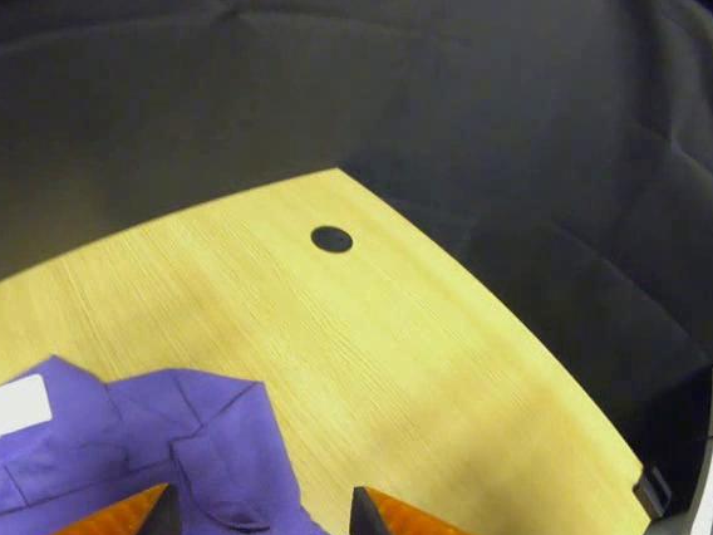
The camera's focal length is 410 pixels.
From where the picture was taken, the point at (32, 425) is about 0.24 m away.
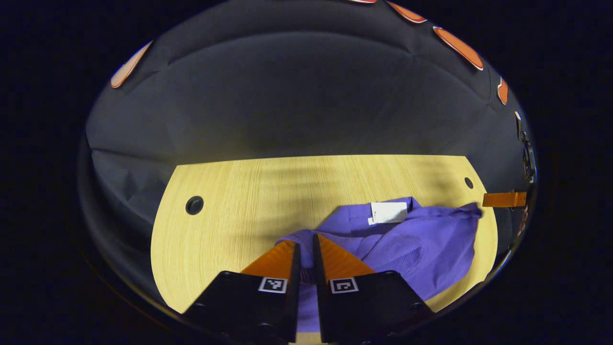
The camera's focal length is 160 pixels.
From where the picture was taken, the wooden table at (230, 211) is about 0.30 m away.
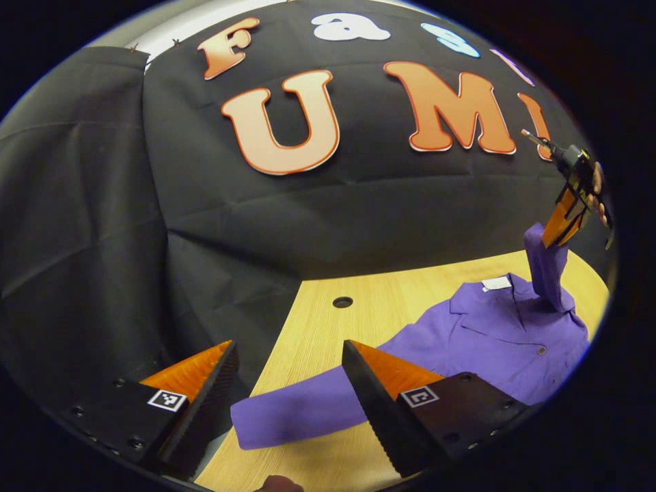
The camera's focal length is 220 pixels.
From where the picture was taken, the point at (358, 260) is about 0.70 m away.
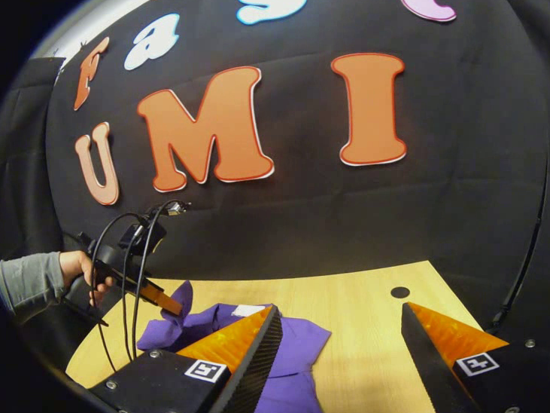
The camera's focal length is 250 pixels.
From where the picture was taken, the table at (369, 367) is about 0.34 m away.
